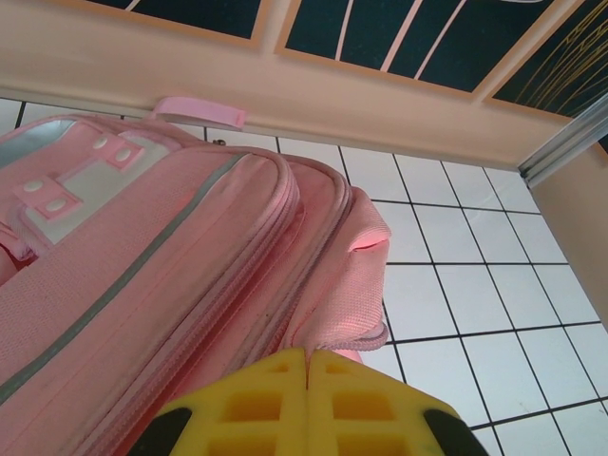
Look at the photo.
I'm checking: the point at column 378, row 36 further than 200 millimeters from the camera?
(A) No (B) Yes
(B)
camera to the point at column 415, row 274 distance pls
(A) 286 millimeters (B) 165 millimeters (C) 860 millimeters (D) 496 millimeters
(D)
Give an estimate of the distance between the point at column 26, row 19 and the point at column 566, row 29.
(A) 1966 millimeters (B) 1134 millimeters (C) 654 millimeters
(C)
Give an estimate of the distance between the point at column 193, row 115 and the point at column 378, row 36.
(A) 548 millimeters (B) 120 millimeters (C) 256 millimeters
(C)
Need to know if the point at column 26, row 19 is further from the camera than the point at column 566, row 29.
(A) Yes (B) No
(B)
